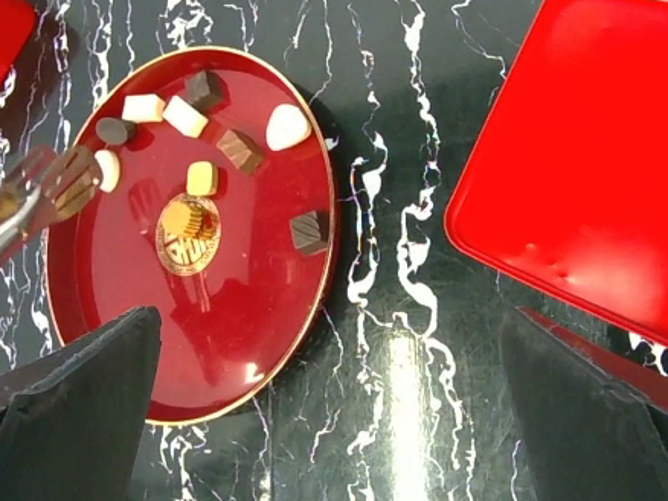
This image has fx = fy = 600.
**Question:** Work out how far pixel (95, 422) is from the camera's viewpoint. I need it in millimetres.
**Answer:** Around 110 mm.

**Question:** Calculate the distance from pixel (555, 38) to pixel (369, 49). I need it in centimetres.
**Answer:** Around 13.2 cm.

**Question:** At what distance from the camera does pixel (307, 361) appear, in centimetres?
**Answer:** Around 43.0 cm.

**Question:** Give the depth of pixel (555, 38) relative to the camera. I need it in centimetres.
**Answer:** Around 36.8 cm.

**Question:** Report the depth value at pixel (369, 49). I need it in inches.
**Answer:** Around 17.2 in.

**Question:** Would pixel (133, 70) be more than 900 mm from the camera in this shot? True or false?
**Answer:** False.

